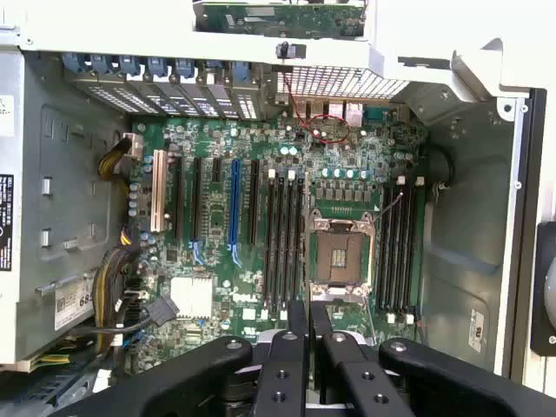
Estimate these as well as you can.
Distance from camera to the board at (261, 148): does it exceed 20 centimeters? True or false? true
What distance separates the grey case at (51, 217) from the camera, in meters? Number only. 0.253
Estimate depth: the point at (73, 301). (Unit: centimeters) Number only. 28.9
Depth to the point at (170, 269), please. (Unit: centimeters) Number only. 36.9
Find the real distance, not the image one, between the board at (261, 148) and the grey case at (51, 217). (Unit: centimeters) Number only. 20.3
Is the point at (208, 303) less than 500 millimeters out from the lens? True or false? true
